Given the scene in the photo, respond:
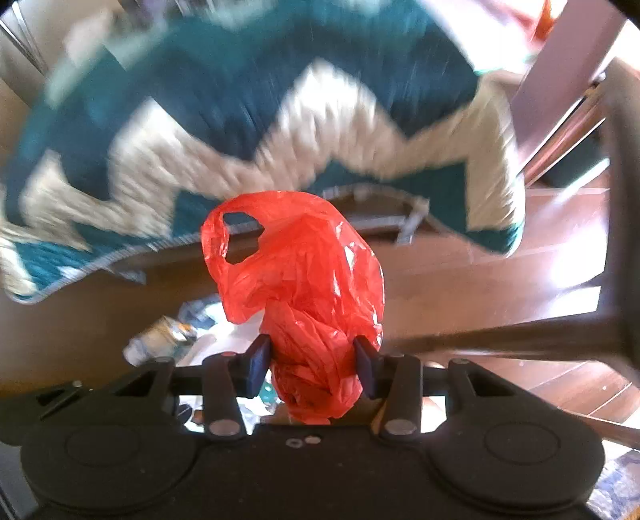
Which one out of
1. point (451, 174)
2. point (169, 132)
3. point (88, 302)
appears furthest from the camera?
point (88, 302)

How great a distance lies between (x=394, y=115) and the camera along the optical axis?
8.46 inches

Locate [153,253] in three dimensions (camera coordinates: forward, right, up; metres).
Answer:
(0.472, -0.287, 0.034)

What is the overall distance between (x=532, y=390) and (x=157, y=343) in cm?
74.8

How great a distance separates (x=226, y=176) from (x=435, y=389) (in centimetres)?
24.8

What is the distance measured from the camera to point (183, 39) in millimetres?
233

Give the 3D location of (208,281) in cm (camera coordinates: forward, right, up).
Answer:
(56.9, -21.4, -1.6)

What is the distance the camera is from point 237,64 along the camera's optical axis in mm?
209

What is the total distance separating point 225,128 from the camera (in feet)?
0.675

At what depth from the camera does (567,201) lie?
0.554 meters

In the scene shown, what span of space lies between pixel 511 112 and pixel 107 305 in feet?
2.726

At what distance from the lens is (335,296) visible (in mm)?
136

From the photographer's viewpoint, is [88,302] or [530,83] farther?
[88,302]

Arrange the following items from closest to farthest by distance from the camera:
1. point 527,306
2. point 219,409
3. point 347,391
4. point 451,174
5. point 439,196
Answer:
point 219,409, point 347,391, point 451,174, point 439,196, point 527,306

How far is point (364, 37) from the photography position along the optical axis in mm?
209

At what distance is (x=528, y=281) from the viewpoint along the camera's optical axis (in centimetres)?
51.7

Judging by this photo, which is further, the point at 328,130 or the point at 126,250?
the point at 126,250

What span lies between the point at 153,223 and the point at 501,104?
38.6 cm

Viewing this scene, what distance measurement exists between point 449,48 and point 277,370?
0.308 metres

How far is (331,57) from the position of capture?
0.664 ft

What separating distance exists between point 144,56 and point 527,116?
17.22 inches

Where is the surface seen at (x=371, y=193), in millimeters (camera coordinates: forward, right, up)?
(464, 89, 128)
